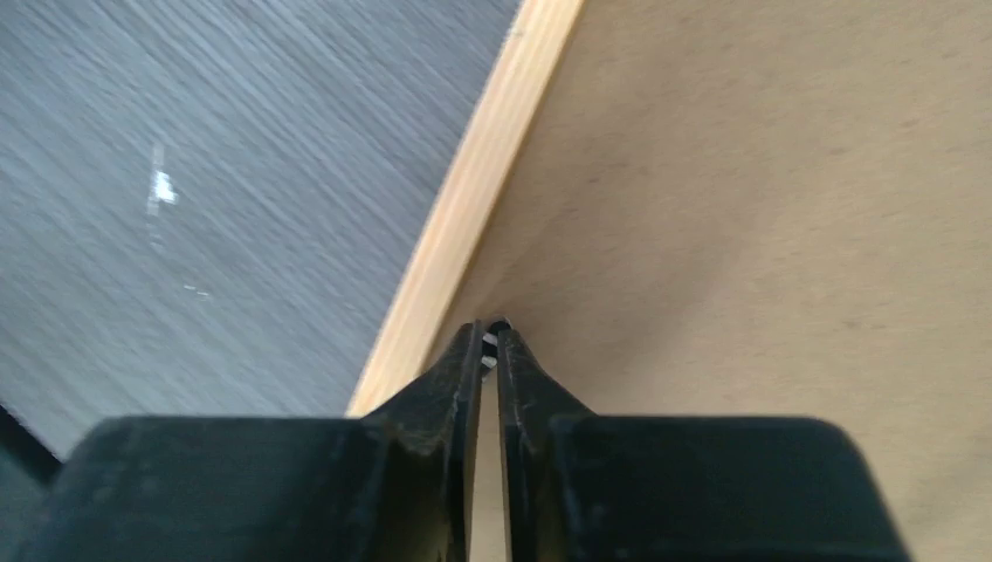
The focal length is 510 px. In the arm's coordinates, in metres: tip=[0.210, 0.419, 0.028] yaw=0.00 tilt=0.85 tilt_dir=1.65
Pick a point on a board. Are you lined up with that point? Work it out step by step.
Board: pixel (760, 233)
Going straight down, the gripper lands at: (492, 334)
Offset right in the picture ≈ 0.077 m
Offset up in the picture ≈ 0.032 m
Picture right, in the arm's axes = (cos(yaw), sin(yaw)) = (cos(0.00), sin(0.00)) = (1.000, 0.000)
Picture up, in the arm's axes = (-sin(yaw), cos(yaw)) = (0.000, 1.000)
Move = offset right × picture right + offset up × picture up = 0.077 × (1.000, 0.000) + 0.032 × (0.000, 1.000) = (0.077, 0.032) m
Target = tip + move = (0.210, 0.419) + (0.077, 0.032) = (0.287, 0.451) m
Distance to move = √(0.077² + 0.032²) = 0.083 m
Lined up (within 0.02 m)? 0.083 ≥ 0.02, so no
